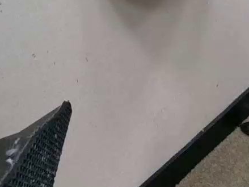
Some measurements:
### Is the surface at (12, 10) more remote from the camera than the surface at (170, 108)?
no

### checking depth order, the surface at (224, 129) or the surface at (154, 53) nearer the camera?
the surface at (154, 53)

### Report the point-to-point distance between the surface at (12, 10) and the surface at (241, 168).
about 20 inches

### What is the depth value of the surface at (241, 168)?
about 24 inches

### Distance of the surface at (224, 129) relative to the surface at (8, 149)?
about 26 inches

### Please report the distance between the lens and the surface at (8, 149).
about 4 inches

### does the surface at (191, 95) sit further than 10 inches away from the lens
yes

